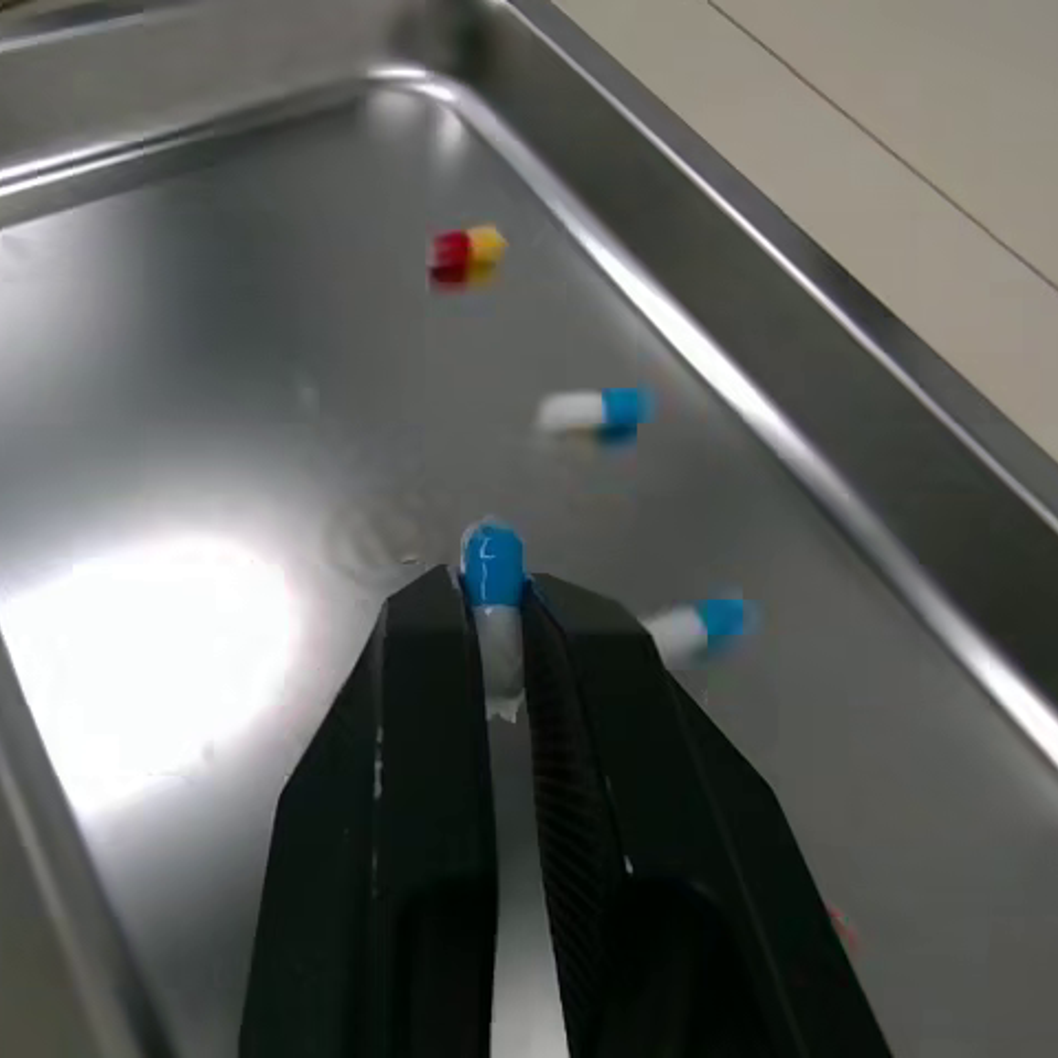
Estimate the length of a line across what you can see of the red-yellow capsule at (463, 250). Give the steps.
Real size ≈ 2.0 cm
Endpoints: (432, 256), (506, 242)
Apparent size = sqrt((506 - 432)^2 + (256 - 242)^2) = 75 px
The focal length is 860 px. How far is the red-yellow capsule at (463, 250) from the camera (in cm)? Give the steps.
Distance = focal length * real size / apparent size = 860 * 2.0 / 75 = 22.9 cm
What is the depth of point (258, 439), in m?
0.184
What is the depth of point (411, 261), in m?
0.216
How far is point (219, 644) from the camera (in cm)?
16.0
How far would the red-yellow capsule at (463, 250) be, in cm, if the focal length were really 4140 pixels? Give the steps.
Distance = focal length * real size / apparent size = 4140 * 2.0 / 75 = 110.4 cm
